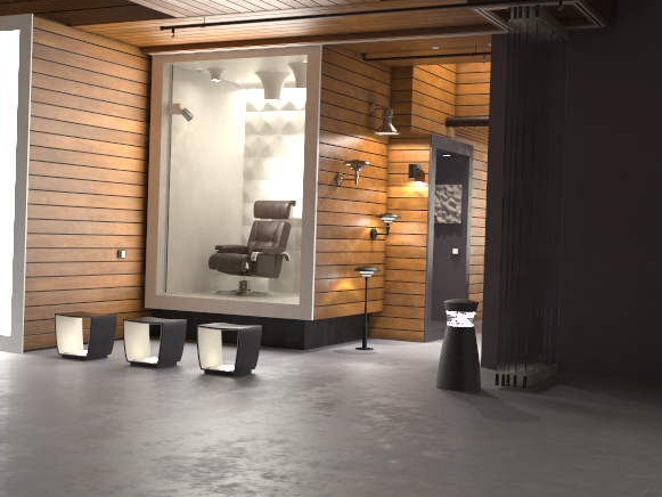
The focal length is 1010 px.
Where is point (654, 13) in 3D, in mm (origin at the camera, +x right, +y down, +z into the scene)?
(2746, -1997, 8529)

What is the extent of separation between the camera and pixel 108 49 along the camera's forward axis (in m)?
10.1

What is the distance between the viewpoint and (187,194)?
11122mm

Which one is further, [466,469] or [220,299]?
[220,299]

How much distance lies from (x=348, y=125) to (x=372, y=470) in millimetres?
5870

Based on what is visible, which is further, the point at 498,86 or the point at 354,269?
the point at 354,269

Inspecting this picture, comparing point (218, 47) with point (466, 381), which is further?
point (218, 47)

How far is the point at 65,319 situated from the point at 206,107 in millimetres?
3390

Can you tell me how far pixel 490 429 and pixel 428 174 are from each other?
5283mm

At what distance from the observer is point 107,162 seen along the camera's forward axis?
10.2 m

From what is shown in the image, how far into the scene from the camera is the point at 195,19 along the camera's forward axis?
9.11 metres

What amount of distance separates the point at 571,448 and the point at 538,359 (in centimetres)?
245

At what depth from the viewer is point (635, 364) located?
860 centimetres

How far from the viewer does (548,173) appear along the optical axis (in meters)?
8.23

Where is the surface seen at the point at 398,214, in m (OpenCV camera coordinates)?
(0.75, -0.38, 11.30)

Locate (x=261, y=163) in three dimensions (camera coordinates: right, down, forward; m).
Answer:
(-0.83, -1.01, 12.05)

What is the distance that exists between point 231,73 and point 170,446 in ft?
21.3

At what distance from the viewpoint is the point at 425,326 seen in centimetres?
1116

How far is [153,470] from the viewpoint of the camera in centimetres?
490

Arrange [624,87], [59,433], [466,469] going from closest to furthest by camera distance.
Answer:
[466,469]
[59,433]
[624,87]

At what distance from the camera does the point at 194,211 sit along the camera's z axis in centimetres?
1126

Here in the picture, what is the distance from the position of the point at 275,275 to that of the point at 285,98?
85.3 inches

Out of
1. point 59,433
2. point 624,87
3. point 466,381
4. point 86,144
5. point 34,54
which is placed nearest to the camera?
point 59,433
